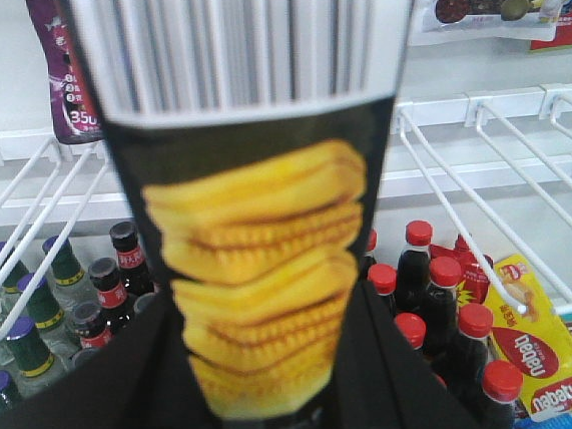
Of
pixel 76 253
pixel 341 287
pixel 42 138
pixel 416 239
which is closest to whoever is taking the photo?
pixel 341 287

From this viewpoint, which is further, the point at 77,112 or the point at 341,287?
the point at 77,112

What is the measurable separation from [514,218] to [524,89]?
0.202 metres

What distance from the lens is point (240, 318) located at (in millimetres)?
72

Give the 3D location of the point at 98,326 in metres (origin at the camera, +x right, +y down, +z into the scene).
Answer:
(-0.192, 0.115, 0.509)

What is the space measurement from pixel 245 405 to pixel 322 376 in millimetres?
13

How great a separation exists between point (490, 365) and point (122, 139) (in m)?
0.458

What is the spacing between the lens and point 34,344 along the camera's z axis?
0.515 m

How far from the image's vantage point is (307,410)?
87 millimetres

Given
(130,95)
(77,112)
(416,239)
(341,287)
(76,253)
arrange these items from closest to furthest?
(130,95)
(341,287)
(77,112)
(416,239)
(76,253)

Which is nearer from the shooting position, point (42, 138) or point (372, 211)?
point (372, 211)

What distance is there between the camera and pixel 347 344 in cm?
8.9

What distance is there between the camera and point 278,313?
74mm

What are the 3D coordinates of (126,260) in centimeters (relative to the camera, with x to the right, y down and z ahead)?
(-19.8, 5.7, 61.2)

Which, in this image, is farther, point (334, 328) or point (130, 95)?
point (334, 328)

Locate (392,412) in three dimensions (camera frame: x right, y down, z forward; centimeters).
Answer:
(1.6, 2.9, 7.5)

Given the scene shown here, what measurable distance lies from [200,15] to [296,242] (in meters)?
0.032

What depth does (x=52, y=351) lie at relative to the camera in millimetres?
572

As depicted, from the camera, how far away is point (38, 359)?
525 mm

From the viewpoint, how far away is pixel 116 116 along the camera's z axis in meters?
0.061

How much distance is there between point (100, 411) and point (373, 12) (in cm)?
6.2

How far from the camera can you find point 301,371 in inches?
3.20

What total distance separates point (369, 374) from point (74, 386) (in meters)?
0.045
